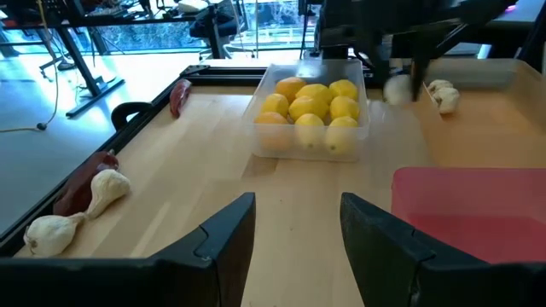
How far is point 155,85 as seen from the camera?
290.0cm

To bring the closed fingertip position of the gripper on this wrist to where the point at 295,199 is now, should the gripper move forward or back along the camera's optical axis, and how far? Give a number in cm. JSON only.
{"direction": "forward", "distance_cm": 25.9}

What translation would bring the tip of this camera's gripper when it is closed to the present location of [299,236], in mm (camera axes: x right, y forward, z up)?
(19, 214, -75)

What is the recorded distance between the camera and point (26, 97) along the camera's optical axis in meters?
2.926

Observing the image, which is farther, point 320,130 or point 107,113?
point 107,113

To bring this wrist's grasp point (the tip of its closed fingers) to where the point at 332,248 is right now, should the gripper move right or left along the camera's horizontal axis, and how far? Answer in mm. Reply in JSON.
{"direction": "right", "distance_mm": 53}

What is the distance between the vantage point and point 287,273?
0.952ft

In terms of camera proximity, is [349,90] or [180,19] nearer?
[349,90]

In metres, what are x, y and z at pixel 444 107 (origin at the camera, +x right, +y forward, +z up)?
(0.290, 0.468, 0.083)

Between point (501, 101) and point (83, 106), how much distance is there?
122.78 inches

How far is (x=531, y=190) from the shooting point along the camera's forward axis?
0.299 m

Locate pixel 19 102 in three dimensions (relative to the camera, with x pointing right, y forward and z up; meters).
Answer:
(-2.663, 2.844, 0.556)

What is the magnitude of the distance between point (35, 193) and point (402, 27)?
223.1cm

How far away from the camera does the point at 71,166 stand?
6.295 feet

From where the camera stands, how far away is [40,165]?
1.963 meters

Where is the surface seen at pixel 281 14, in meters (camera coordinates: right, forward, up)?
(0.066, 3.144, 1.626)

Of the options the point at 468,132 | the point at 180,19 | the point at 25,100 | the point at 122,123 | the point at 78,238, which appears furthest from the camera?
the point at 25,100

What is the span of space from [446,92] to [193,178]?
0.441m

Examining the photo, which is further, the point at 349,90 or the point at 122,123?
the point at 122,123

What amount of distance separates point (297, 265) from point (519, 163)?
0.344 meters

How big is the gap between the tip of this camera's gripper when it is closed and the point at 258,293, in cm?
20.7

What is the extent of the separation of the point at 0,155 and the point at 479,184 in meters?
2.955

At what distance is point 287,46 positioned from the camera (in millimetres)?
3092

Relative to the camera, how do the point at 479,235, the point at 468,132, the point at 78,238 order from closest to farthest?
the point at 479,235, the point at 78,238, the point at 468,132

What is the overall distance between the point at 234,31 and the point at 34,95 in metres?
2.331

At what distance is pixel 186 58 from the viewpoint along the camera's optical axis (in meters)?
3.473

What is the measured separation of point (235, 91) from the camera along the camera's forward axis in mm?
639
